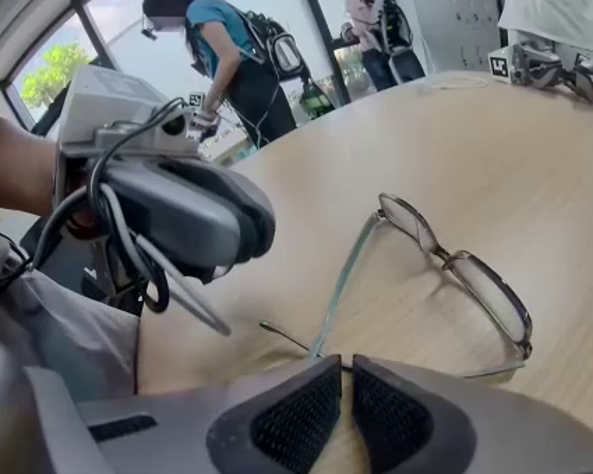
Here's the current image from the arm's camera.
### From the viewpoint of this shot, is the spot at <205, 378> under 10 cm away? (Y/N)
N

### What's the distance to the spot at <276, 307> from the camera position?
~17.1 cm

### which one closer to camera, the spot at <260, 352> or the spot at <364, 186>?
the spot at <260, 352>

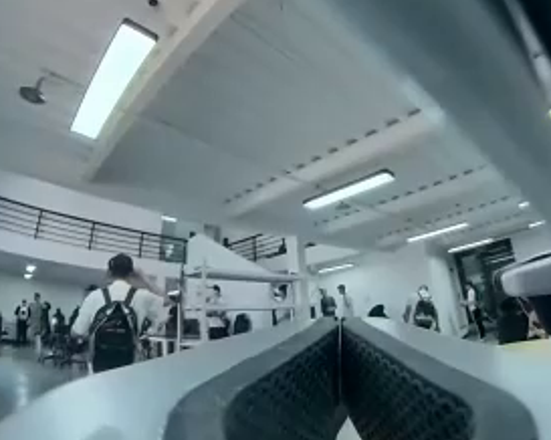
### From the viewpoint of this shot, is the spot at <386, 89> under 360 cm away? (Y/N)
Y

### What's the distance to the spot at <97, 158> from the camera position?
~285.1 cm

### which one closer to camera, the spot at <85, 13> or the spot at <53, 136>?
the spot at <85, 13>

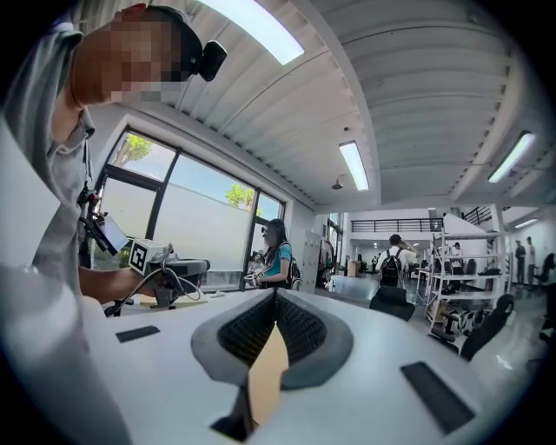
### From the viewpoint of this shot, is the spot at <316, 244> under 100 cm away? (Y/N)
N

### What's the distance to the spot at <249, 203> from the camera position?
~272.7 cm

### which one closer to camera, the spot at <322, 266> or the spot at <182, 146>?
the spot at <182, 146>

